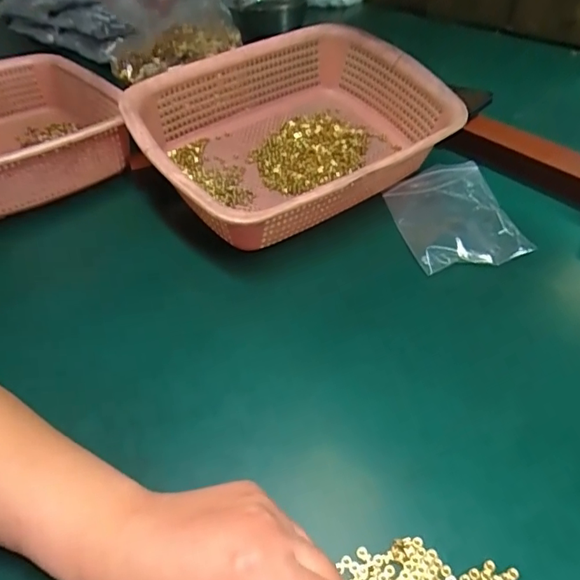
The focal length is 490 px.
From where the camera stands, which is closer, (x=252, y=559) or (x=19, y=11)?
(x=252, y=559)

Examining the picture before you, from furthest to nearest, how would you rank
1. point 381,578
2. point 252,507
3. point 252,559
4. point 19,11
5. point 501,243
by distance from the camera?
point 19,11 > point 501,243 > point 381,578 > point 252,507 > point 252,559

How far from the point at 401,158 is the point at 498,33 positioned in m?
0.612

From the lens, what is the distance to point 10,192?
0.485 meters

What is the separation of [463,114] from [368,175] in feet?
0.409

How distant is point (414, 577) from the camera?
0.246 m

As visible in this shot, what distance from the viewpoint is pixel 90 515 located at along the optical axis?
234mm

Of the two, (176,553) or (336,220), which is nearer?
(176,553)

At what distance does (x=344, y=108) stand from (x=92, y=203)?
32.1cm

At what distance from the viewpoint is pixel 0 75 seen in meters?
0.667

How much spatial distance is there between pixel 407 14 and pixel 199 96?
676 mm

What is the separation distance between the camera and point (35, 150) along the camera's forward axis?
1.542 ft

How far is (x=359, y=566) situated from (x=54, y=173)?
446 mm

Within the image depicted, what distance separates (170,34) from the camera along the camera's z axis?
2.089 feet

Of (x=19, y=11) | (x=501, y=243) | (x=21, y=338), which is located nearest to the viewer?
(x=501, y=243)

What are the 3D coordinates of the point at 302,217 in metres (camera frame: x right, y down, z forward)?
(0.011, -0.065, 0.438)

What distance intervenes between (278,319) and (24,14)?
0.920 m

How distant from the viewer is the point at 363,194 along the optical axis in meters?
0.476

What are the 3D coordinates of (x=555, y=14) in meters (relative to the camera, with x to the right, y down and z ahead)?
(0.418, -0.434, 0.767)

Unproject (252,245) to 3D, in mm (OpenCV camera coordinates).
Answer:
(-34, -40, 432)

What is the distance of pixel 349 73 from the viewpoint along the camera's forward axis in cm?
57.3

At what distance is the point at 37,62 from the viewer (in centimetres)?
67.3
